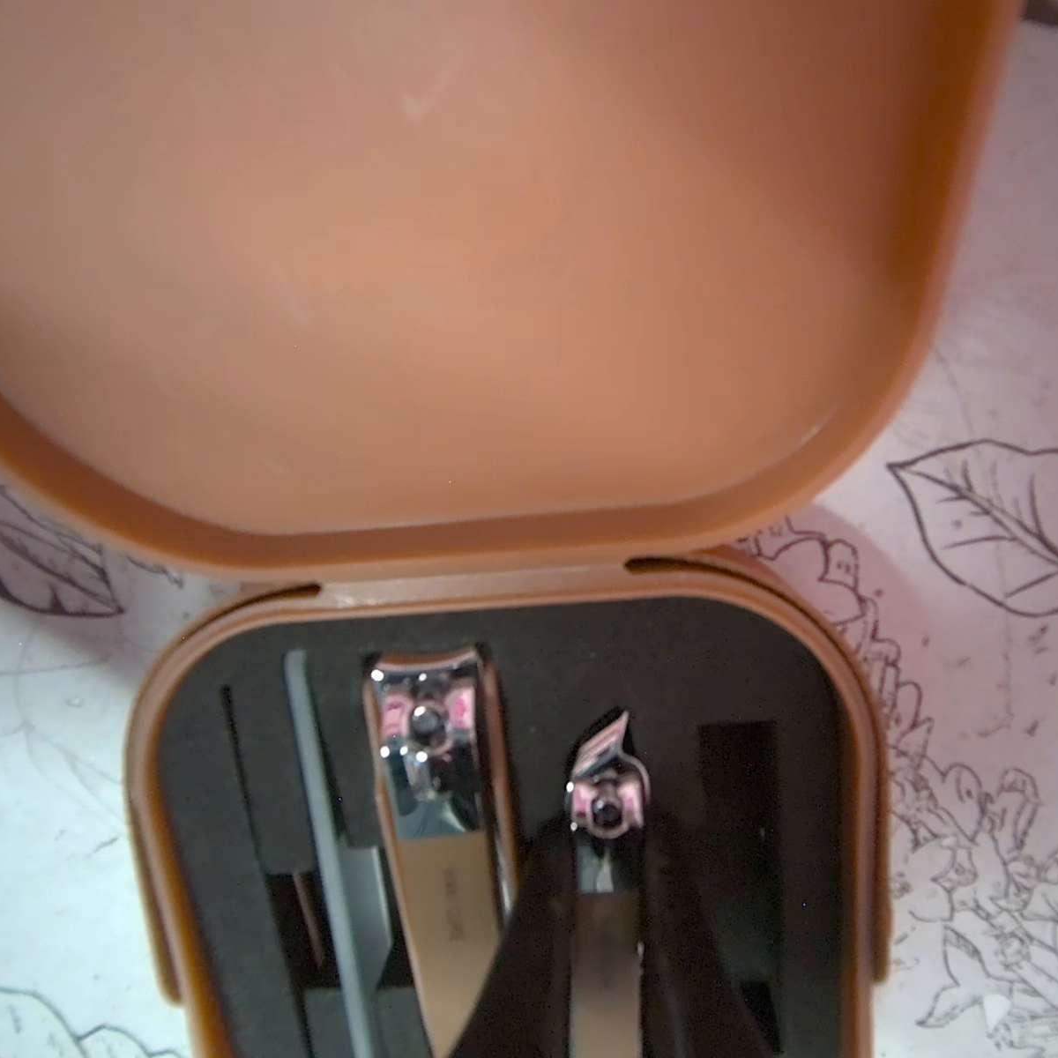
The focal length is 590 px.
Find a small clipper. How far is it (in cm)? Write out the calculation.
Pixel: (433, 699)
Edges: (389, 859), (515, 845)
Apparent span = √((515 − 389)² + (859 − 845)²) = 127 px
Physical span ≈ 1.8 cm
Depth = focal length × physical span / apparent span = 590 × 1.8 / 127 = 8.4 cm
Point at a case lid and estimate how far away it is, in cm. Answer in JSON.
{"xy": [356, 288], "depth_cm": 6.6}
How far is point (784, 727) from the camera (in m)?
0.09
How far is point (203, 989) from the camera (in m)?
0.09
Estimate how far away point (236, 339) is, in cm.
6.6
